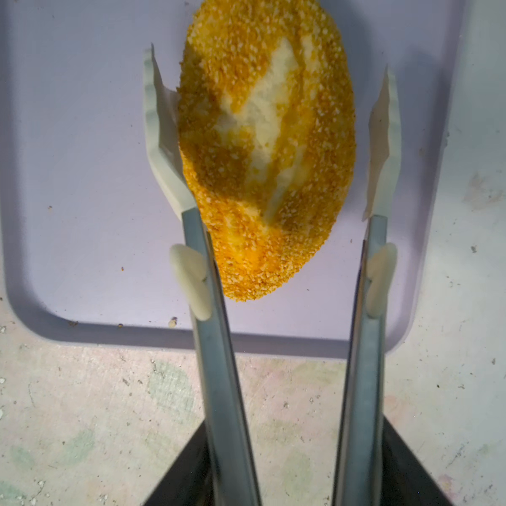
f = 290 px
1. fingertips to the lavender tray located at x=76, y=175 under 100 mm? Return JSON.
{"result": false}
